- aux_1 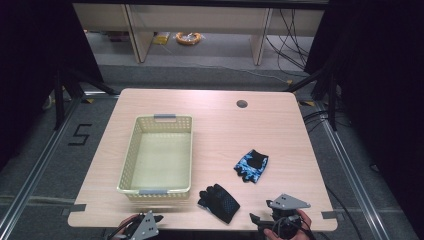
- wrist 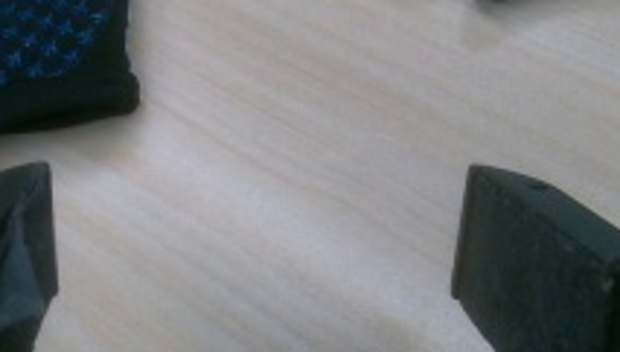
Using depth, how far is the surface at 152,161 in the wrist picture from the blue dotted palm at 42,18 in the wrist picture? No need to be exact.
0.05 m
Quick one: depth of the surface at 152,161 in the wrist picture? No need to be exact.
0.15 m
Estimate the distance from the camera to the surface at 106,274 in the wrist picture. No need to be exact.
0.14 m
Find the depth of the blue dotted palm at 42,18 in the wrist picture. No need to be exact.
0.16 m
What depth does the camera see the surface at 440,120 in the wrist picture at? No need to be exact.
0.16 m
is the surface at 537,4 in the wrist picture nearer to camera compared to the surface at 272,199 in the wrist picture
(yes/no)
No
